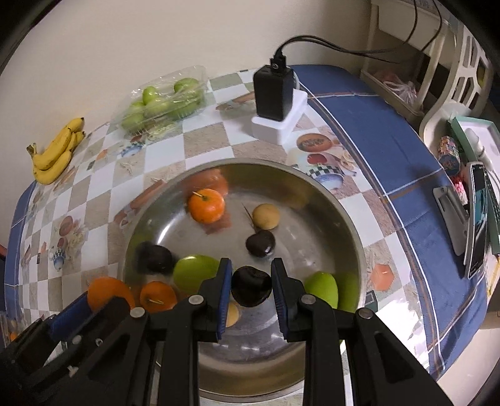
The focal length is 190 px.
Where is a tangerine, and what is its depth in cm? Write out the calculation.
Position in the image: (206, 204)
Edges: (189, 213), (223, 198)
Span in the image = sqrt((223 - 189)^2 + (213 - 198)^2) = 37 px
Real span ≈ 3.9 cm
Depth = focal length * real span / span in the image = 190 * 3.9 / 37 = 20.0 cm
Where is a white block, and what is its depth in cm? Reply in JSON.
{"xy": [274, 129], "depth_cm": 22.8}
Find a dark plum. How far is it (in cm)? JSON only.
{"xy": [251, 285], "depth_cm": 11.7}
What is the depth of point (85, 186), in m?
0.261
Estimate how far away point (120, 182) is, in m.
0.250
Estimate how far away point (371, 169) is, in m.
0.219
